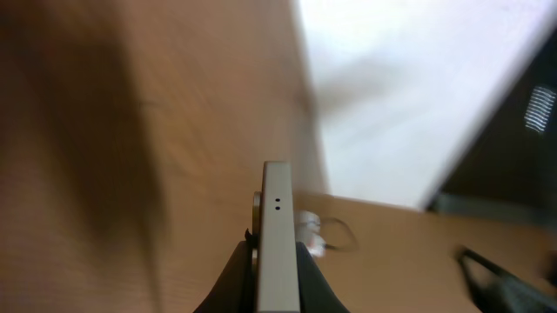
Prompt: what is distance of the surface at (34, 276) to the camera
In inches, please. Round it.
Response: 6

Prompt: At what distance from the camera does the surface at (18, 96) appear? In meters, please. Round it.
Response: 0.12

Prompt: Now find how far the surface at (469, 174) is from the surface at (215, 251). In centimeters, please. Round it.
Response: 95

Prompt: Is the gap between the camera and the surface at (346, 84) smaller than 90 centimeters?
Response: yes

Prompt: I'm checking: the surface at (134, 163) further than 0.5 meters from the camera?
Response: no

